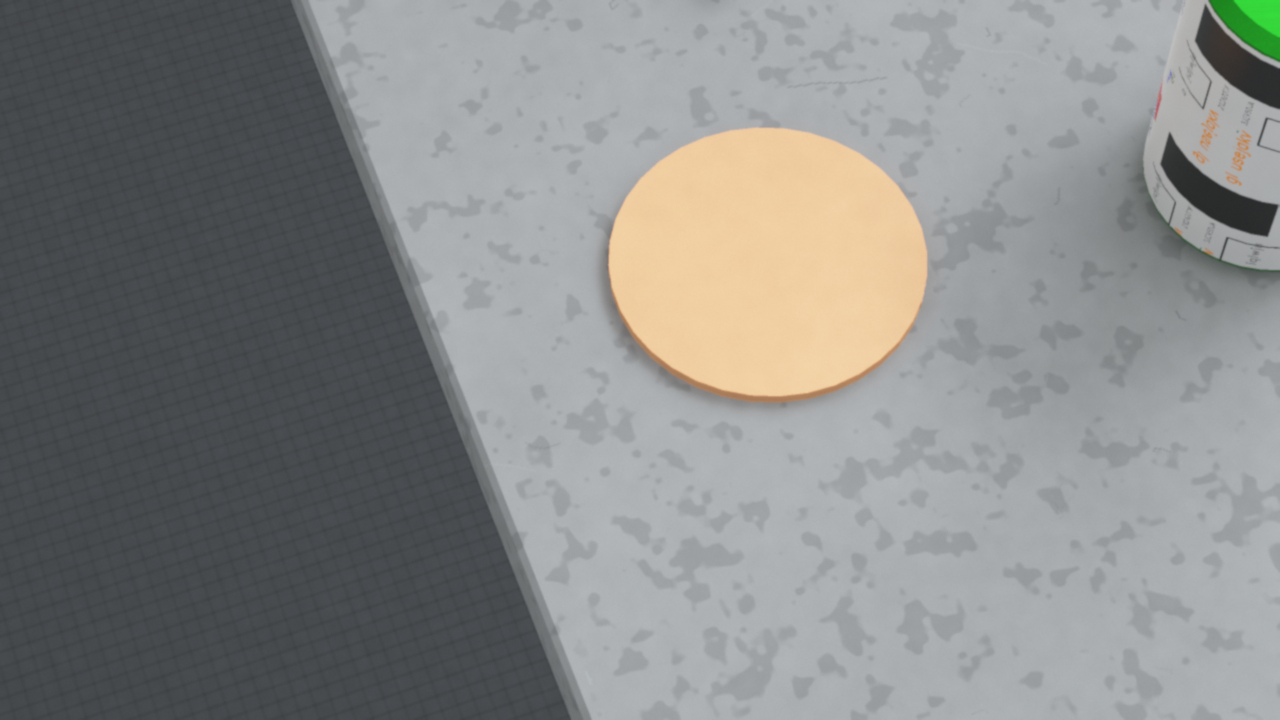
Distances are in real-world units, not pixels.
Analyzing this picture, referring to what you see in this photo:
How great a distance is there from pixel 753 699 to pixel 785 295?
0.436 ft

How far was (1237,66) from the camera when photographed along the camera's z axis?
0.781 m

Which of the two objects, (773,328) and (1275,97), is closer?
(1275,97)

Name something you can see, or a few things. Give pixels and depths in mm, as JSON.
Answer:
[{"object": "coaster", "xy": [767, 265], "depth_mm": 854}]

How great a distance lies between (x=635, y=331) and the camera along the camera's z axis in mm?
842

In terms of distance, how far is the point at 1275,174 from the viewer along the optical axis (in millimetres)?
809

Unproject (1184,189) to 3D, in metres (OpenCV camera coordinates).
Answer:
(0.165, -0.052, 0.841)

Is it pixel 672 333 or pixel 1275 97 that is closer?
pixel 1275 97

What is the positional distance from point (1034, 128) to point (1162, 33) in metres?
0.058

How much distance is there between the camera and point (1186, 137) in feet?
2.706

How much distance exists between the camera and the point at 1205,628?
0.796 metres

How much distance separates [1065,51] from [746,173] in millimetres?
117

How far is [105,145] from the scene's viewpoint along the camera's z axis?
1.984m

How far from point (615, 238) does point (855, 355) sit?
0.276 ft

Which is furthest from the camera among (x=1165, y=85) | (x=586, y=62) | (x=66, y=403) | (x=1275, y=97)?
(x=66, y=403)

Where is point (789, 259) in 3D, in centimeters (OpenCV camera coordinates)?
(4.6, -3.1, 85.5)

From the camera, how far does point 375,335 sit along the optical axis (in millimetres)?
1902

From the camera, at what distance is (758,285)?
85.0 cm
